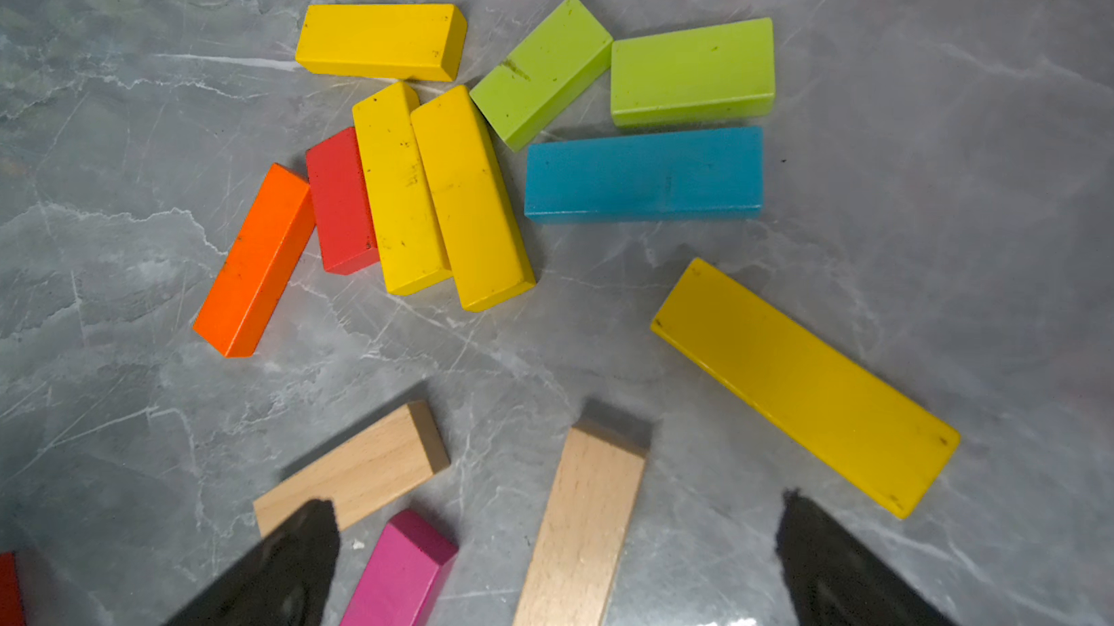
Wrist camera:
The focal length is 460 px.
> What gripper opening do I need for the yellow plank located at column 879, row 439 in centimetres?
2.9
